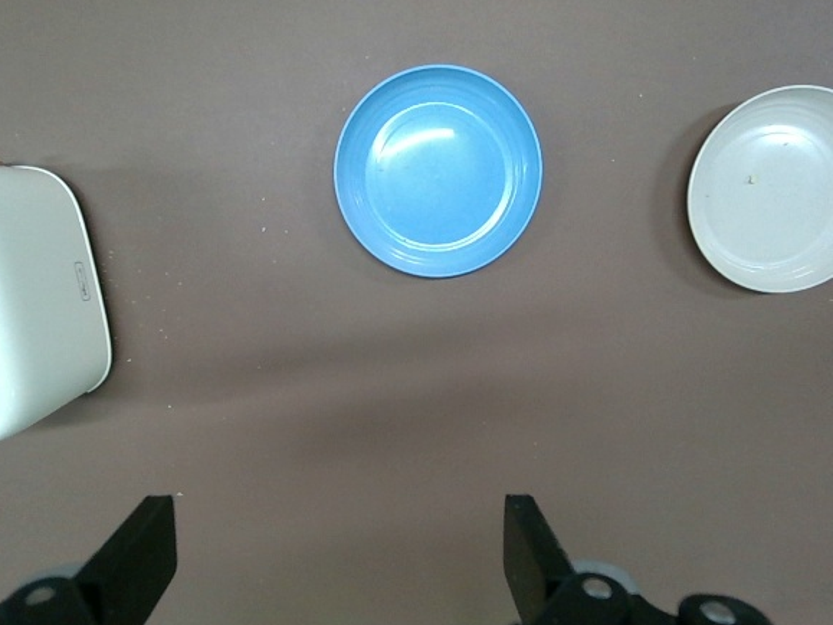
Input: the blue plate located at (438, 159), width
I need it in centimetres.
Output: 20.0
